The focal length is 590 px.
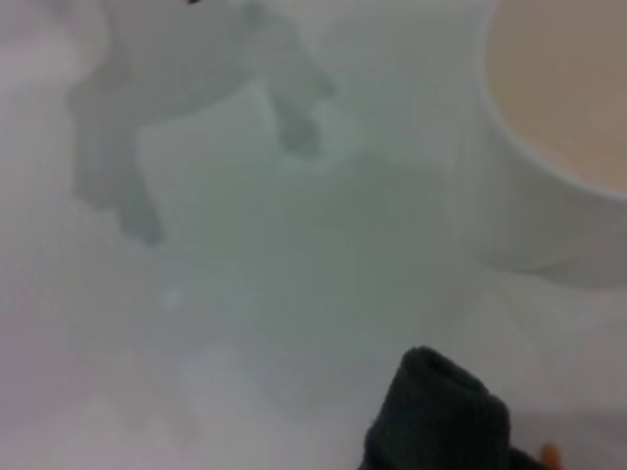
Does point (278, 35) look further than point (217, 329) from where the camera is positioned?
Yes

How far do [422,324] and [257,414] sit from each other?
6.7cm

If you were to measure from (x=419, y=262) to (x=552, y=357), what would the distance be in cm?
5.8

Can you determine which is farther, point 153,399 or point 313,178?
point 313,178

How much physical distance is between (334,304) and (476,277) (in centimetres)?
5.5

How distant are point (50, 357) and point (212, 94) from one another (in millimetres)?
121

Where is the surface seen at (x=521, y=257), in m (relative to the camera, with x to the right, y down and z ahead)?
(0.072, 0.007, 0.212)

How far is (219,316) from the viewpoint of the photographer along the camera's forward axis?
0.22 m

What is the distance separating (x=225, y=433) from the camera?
0.665 feet

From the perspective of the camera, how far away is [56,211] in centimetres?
23.0

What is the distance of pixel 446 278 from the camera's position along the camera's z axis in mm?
225

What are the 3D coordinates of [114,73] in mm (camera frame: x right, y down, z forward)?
(-87, -69, 252)

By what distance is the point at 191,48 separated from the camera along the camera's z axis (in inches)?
10.16

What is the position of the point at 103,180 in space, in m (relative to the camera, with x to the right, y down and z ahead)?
(-0.085, -0.022, 0.235)

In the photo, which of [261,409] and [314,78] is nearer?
[261,409]

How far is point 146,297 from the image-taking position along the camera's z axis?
0.718ft

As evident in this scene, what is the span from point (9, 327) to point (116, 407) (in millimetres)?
50

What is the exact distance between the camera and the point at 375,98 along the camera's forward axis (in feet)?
0.83

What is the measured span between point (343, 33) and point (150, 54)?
8.4 cm

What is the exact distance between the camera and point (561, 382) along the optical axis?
8.37 inches

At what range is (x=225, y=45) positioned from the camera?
259mm
